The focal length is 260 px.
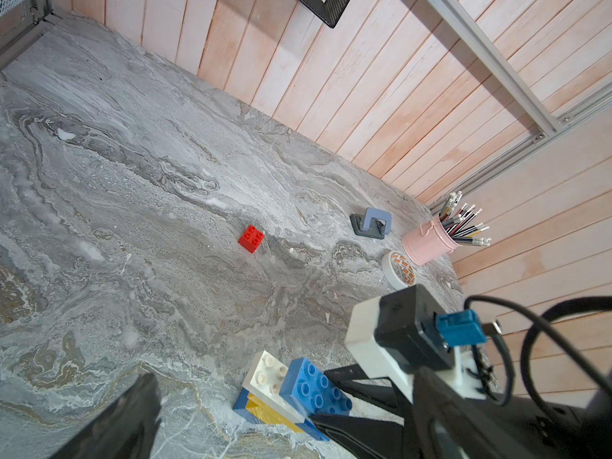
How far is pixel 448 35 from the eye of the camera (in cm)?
60.2

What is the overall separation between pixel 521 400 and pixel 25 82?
64.5 centimetres

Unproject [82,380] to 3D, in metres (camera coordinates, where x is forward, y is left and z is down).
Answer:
(0.238, 0.225, 0.142)

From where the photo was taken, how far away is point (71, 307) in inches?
10.24

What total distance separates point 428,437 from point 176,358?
0.969ft

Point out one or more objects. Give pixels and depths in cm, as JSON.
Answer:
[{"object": "red square studded brick", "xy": [251, 238], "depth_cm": 42.3}, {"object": "grey-blue hole punch", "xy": [370, 225], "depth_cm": 65.0}]

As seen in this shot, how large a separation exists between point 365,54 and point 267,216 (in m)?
0.42

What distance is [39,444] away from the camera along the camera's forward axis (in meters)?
0.20

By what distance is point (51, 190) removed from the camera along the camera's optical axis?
303mm

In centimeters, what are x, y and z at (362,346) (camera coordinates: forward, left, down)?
(13.5, -2.9, 5.7)

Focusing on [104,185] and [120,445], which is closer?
[120,445]

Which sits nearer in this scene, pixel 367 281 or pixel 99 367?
pixel 99 367

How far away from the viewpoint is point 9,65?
35.0 centimetres

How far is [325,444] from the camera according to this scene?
34.5 centimetres

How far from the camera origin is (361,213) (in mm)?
691

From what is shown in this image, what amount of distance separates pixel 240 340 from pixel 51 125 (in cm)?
39.5

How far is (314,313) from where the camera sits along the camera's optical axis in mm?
443

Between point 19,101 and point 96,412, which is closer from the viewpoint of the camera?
point 96,412
